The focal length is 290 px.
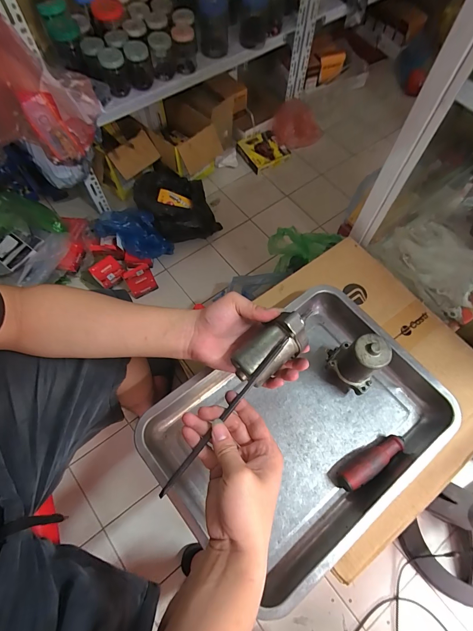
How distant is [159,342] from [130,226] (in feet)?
2.650

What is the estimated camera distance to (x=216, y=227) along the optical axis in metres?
1.178

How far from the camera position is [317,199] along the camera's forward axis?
1.284 m

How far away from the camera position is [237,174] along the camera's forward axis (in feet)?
4.386

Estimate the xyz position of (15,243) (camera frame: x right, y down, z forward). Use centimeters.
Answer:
(-71.5, -21.5, 99.5)

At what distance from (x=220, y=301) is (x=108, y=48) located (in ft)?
3.381

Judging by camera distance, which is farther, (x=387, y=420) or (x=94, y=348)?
(x=387, y=420)

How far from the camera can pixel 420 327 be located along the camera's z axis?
50.7 cm

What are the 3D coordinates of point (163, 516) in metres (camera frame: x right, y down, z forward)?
(-0.199, 0.555, 0.725)

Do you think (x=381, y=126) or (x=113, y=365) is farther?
(x=381, y=126)

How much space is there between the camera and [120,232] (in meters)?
1.070

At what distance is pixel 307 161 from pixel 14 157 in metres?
1.142

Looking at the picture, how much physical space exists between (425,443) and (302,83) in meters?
1.637

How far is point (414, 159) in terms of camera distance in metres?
0.462

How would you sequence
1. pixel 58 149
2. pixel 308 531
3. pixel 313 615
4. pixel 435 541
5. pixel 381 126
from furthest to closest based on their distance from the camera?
pixel 381 126
pixel 58 149
pixel 435 541
pixel 313 615
pixel 308 531

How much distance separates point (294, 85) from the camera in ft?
4.798

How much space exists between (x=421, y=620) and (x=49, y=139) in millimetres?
1596

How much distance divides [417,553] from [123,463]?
2.702 ft

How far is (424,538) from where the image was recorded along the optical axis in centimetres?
69.2

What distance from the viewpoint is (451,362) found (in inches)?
18.83

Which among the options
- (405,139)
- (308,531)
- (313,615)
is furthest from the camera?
(313,615)

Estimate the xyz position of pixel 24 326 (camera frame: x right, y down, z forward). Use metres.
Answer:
(-0.251, 0.018, 0.350)
